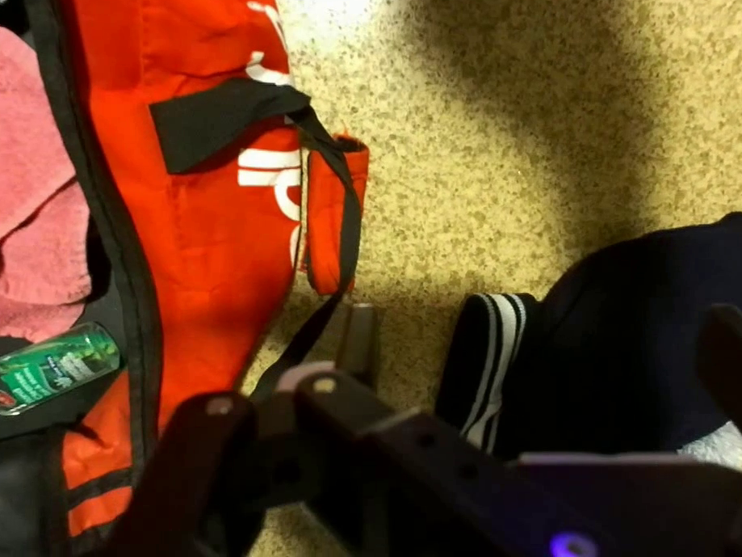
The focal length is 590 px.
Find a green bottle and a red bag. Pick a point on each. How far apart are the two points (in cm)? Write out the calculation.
Green bottle: at (48, 372), depth ≈ 38.6 cm
Red bag: at (194, 242), depth ≈ 33.0 cm
Gap across the image ≈ 14.3 cm
Depth gap = 38.6 - 33.0 = 5.6 cm
Distance = √(gap across the image² + depth gap²) = √(14.3² + 5.6²) = 15.4 cm
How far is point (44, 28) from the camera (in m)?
0.25
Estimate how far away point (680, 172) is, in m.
0.45
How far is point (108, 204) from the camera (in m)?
0.31
